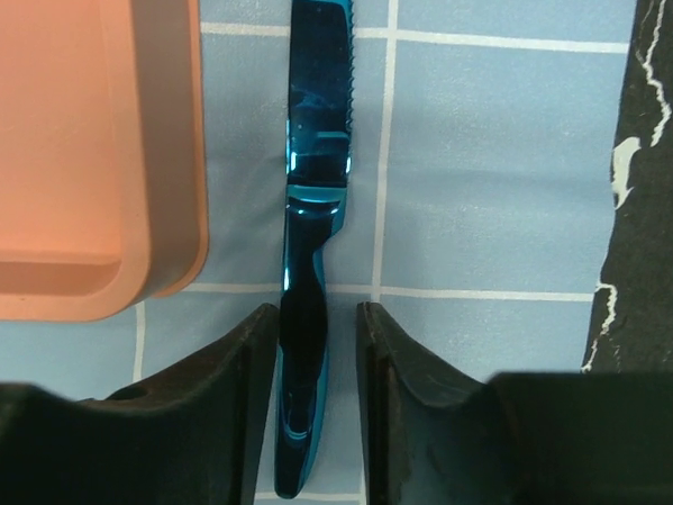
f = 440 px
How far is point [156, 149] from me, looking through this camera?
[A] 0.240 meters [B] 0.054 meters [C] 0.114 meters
[C]
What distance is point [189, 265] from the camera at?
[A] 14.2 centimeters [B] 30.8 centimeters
[A]
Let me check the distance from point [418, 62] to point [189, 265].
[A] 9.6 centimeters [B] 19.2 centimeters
[A]
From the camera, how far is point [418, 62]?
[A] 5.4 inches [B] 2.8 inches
[A]
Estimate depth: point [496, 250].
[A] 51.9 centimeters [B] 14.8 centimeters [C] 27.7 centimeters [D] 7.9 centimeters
[B]
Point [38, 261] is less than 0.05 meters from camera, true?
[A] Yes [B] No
[B]
